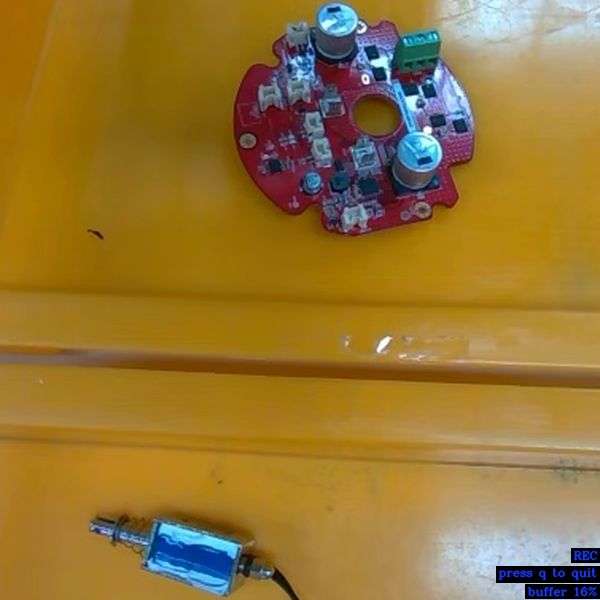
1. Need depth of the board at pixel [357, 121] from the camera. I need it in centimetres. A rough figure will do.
24 cm
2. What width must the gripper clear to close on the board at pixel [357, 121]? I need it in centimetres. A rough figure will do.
9 cm
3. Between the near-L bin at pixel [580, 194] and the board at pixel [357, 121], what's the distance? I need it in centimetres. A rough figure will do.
9 cm
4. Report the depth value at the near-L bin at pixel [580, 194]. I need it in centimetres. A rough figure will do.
23 cm
